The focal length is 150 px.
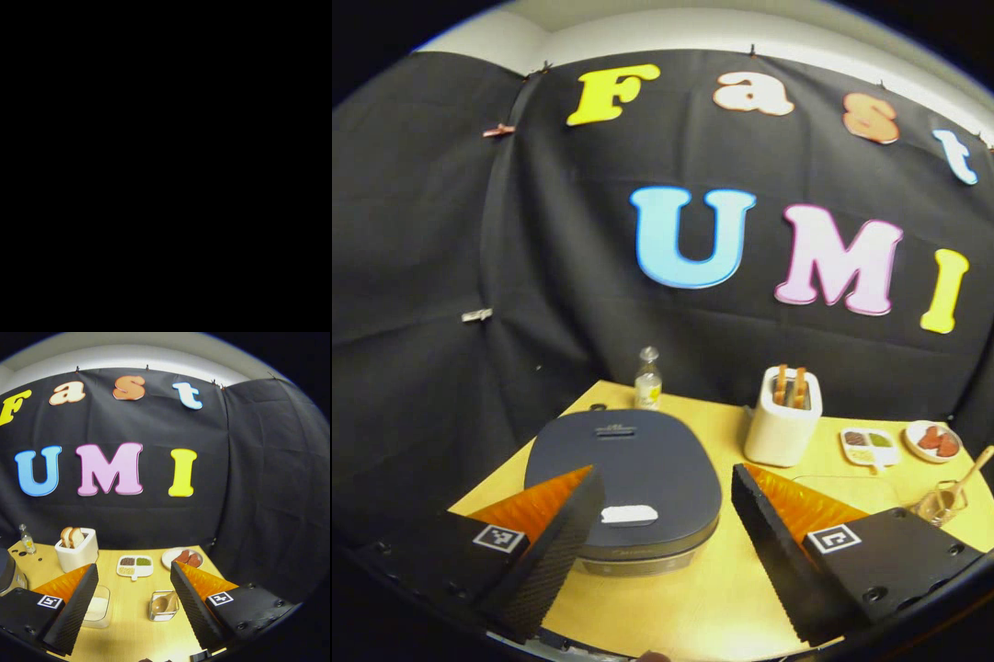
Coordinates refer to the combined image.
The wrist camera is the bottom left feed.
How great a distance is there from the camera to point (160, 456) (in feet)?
2.62

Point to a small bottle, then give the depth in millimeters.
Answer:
(25,540), 451 millimeters

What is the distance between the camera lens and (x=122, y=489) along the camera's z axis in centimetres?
75.6

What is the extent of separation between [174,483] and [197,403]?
0.69 meters

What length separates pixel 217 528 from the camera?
3.375 feet

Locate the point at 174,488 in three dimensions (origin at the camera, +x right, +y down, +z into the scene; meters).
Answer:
(0.053, -0.055, 0.853)

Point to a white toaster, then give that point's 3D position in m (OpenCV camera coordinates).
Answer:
(76, 552), at (-0.309, 0.230, 0.423)

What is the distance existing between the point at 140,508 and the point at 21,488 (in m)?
0.73

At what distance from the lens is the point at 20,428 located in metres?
0.43

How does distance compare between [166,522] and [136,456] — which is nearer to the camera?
[136,456]

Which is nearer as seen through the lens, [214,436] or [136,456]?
[136,456]

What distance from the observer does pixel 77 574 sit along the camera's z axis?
0.313 ft

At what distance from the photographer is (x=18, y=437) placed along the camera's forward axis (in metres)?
0.44

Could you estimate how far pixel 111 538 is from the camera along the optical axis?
30.76 inches

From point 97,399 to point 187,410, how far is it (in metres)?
0.56

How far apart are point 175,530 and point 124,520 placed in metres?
0.33

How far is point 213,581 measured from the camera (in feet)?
0.32

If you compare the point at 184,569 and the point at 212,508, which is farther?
the point at 212,508

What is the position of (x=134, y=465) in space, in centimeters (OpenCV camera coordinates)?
(-15.7, -19.1, 75.6)

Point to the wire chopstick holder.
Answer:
(163, 611)

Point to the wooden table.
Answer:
(131, 634)
